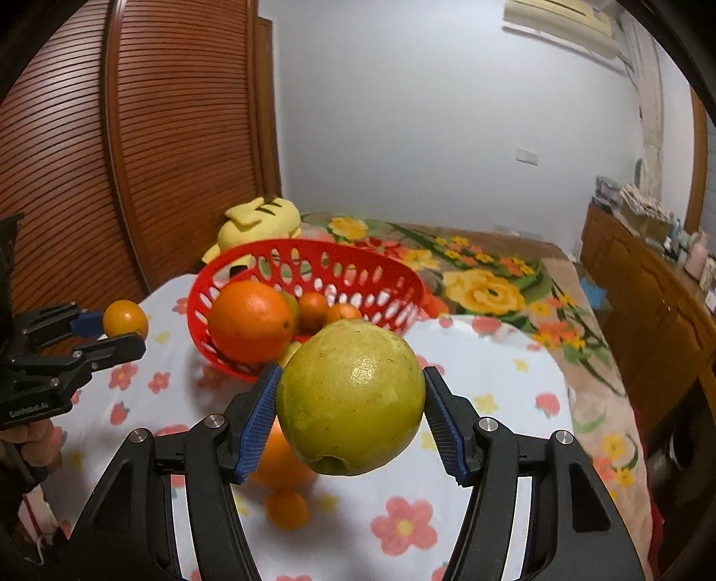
The depth of the large yellow-green round fruit at (351, 397) is 84 mm.
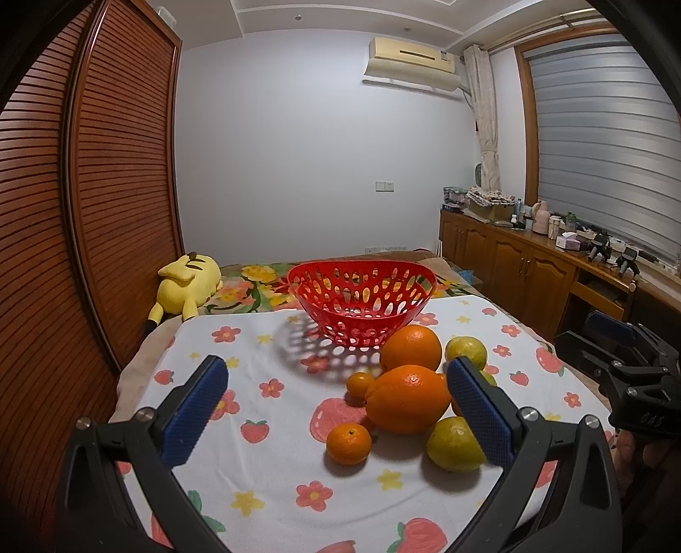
The depth of the wooden sideboard at (533, 267) is 1291 mm.
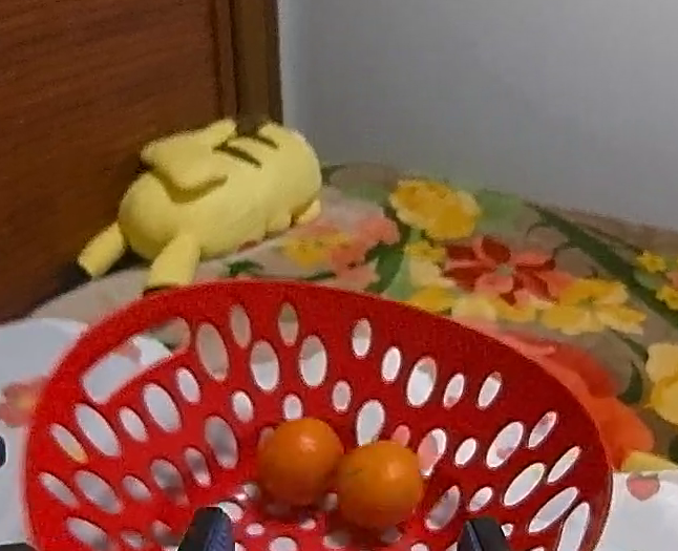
The depth of the yellow plush toy at (216, 189) is 1044 mm.
